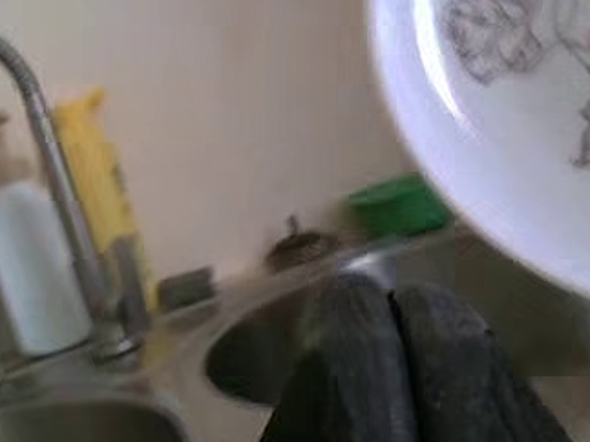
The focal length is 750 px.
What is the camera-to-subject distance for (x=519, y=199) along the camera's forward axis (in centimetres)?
18.0

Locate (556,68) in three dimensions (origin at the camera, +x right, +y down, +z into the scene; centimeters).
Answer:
(6.7, -3.9, 18.7)

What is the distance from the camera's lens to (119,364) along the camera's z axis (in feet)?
1.705

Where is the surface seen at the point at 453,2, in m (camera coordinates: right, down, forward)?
(0.043, -0.059, 0.200)

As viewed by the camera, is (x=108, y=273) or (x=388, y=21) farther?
(x=108, y=273)

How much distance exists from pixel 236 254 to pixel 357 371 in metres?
0.651

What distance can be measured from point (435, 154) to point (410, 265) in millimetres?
485

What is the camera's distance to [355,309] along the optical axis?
0.082 meters

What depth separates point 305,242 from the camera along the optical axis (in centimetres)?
70.1

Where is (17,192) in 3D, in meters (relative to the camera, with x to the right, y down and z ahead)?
(-0.203, -0.021, 0.561)

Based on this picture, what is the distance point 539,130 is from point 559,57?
0.065ft

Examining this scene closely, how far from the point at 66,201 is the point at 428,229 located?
1.069 feet

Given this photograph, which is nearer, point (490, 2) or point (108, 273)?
point (490, 2)

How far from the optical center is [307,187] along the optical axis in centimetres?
76.2

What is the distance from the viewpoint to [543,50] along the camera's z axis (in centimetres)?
18.9

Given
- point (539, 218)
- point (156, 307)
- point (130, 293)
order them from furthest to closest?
point (156, 307)
point (130, 293)
point (539, 218)

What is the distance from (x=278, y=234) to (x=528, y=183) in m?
0.566

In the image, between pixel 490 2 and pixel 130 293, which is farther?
pixel 130 293

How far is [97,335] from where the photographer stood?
536 mm

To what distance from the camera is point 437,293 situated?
86 millimetres

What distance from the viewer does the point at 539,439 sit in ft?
0.212

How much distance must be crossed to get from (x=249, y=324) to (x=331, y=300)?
19.13 inches

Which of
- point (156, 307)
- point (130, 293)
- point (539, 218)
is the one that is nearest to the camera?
point (539, 218)
